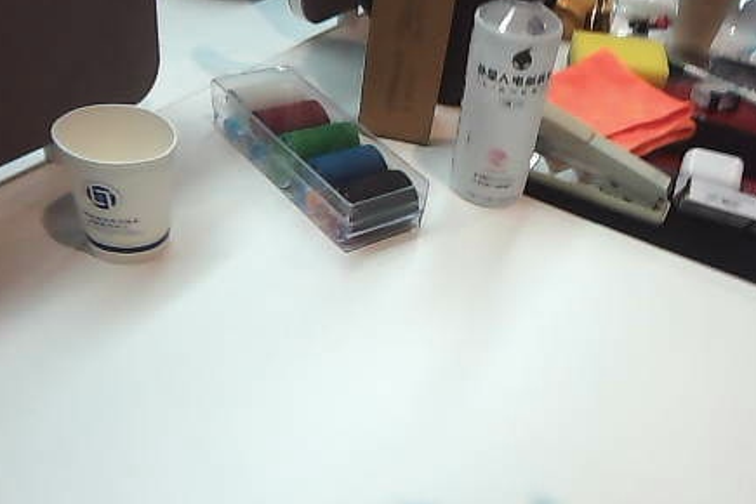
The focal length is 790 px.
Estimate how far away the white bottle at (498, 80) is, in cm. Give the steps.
Real size: about 6.2 cm
Endpoints: (466, 75), (546, 89)
Size in the image = sqrt((546 - 466)^2 + (89 - 75)^2) = 81 px
Distance = focal length * real size / size in the image = 790 * 6.2 / 81 = 60.5 cm
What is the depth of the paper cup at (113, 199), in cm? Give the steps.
Real size: about 10.2 cm
Endpoints: (113, 105), (113, 259)
Size in the image = 259 - 105 = 154 px
Distance = focal length * real size / size in the image = 790 * 10.2 / 154 = 52.3 cm
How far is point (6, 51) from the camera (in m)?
0.522
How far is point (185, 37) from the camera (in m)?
0.810
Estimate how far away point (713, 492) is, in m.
0.474
